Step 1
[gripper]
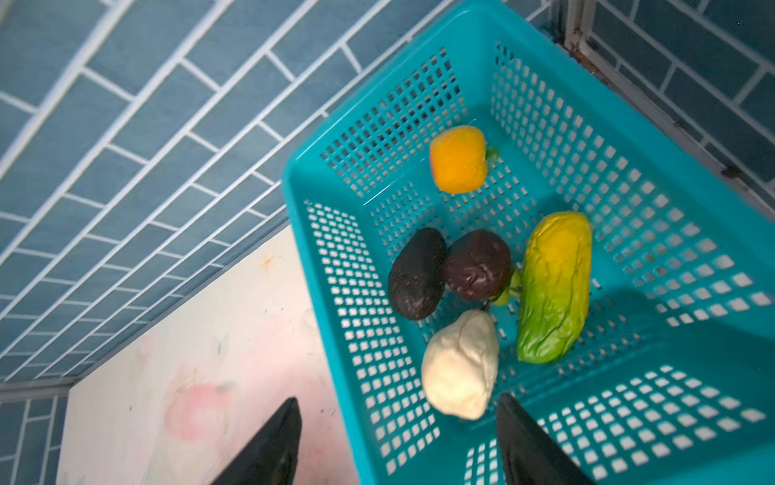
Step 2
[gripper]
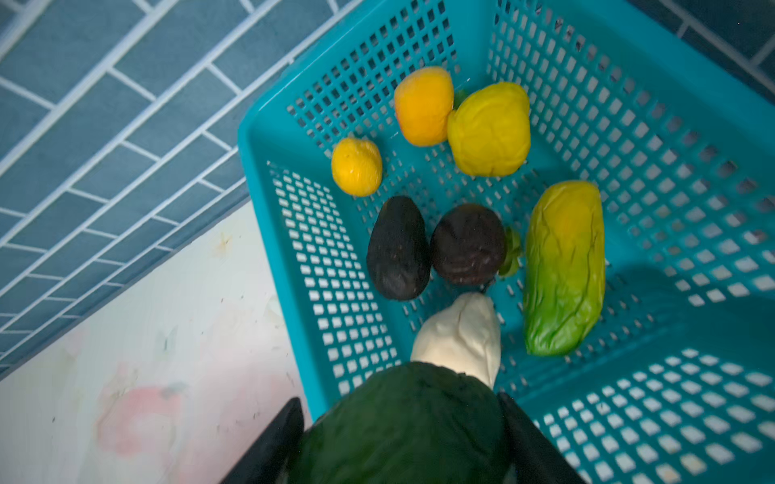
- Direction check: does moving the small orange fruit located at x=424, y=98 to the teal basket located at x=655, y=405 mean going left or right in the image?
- Right
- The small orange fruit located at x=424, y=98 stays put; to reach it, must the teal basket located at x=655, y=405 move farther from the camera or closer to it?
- Farther
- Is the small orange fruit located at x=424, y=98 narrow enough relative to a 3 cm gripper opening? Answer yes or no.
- No
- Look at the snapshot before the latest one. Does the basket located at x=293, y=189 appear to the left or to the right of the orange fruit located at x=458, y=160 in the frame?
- Left
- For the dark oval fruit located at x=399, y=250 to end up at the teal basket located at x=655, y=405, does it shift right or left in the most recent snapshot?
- Right
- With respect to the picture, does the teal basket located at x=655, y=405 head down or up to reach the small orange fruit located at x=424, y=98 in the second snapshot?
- Up
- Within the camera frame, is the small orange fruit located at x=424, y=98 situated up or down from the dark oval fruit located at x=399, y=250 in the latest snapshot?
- Up
